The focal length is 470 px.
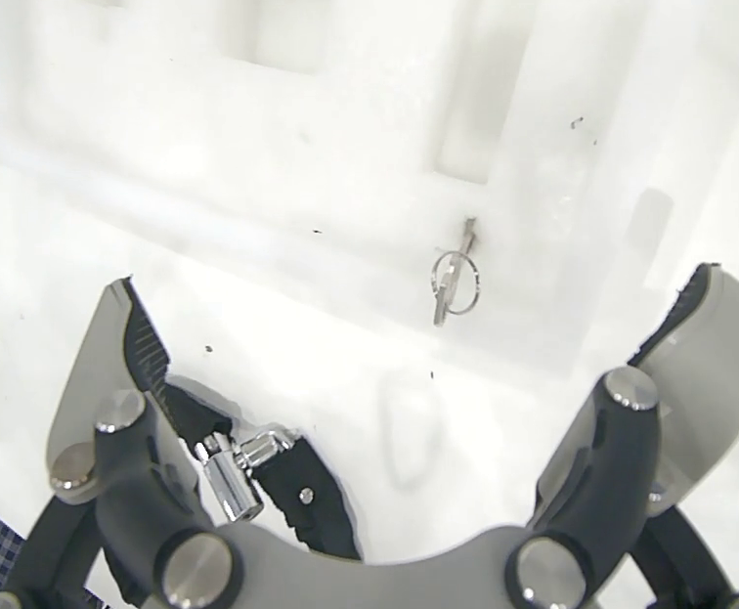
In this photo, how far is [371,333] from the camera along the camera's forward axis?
0.234 metres

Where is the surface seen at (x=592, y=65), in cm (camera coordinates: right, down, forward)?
(6.9, -7.5, 13.3)

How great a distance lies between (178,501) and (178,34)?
0.196m

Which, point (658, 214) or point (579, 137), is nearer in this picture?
point (579, 137)

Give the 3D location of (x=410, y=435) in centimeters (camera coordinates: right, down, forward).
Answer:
(1.8, 6.6, 24.3)

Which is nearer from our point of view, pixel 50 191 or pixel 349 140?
pixel 349 140

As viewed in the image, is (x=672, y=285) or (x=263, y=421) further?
(x=263, y=421)

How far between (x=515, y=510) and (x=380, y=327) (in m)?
0.112

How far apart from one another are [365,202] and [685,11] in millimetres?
123

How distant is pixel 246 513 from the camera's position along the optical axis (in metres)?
0.252

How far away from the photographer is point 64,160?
23.7cm

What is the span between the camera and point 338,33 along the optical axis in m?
0.164

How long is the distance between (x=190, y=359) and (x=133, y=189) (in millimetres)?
107

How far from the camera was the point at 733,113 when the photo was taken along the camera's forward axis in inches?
5.77

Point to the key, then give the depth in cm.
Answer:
[454,272], 17.2 cm

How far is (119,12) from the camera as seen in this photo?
198 mm

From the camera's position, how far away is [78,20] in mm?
209

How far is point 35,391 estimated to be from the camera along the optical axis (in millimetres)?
362
